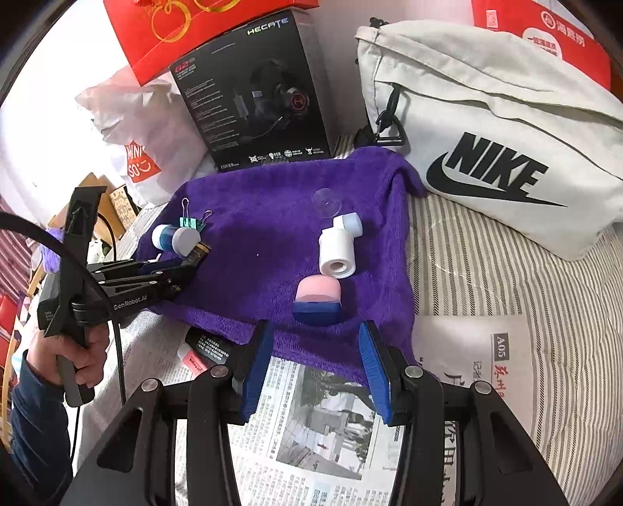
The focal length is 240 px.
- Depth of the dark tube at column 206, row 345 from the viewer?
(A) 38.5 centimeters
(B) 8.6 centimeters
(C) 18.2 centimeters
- (C)
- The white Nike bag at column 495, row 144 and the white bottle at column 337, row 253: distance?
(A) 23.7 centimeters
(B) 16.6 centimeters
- (B)
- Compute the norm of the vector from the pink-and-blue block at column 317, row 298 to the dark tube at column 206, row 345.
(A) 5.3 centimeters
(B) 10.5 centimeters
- (B)
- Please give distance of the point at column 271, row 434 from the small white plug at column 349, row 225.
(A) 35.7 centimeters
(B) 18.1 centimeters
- (B)
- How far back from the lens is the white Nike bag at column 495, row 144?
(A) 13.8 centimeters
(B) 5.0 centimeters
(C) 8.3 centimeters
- (A)
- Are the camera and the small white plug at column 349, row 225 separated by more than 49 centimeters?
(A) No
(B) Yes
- (A)
